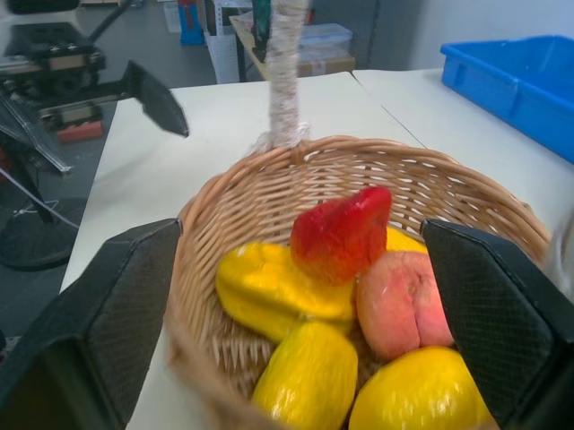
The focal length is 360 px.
Weighing the point at x=433, y=308 against the point at x=421, y=150 for camera distance, the nearer is the point at x=433, y=308.
From the look of it, the point at x=478, y=234 is 80 mm from the camera.
The point at x=421, y=150 lies at a distance from the point at x=363, y=273 of about 92 mm.
The point at x=152, y=167 appears at a camera distance of 411 mm.
The z-distance from the camera to the point at x=363, y=273 is 203 mm.
The segment joining the point at x=152, y=167 and the point at x=474, y=201 has a length of 334 mm.
